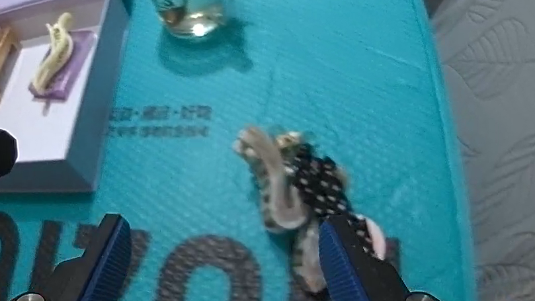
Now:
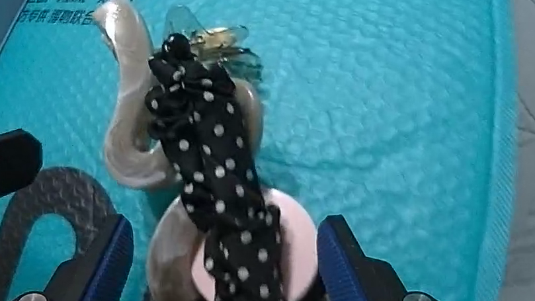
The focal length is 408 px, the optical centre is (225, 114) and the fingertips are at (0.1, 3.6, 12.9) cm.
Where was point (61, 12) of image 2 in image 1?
[150, 128]
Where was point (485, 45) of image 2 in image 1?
[436, 116]
